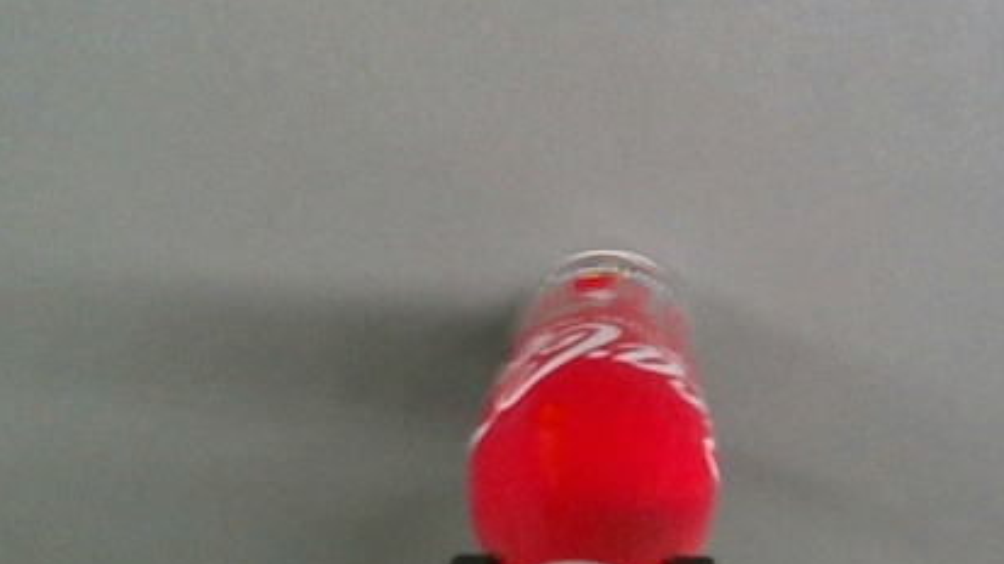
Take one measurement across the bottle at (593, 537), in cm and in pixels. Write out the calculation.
Real size ≈ 4.0 cm
Opposite edges: (477, 537), (703, 537)
Size in the image = 703 - 477 = 226 px
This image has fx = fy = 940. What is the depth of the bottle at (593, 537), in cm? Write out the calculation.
Distance from the camera = focal length × real size / size in the image = 940 × 4.0 / 226 = 16.6 cm
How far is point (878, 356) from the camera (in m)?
0.30
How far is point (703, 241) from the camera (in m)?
0.29
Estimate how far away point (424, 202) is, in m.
0.28
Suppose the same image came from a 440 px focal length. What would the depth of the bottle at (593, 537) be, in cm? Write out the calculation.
Distance from the camera = focal length × real size / size in the image = 440 × 4.0 / 226 = 7.8 cm
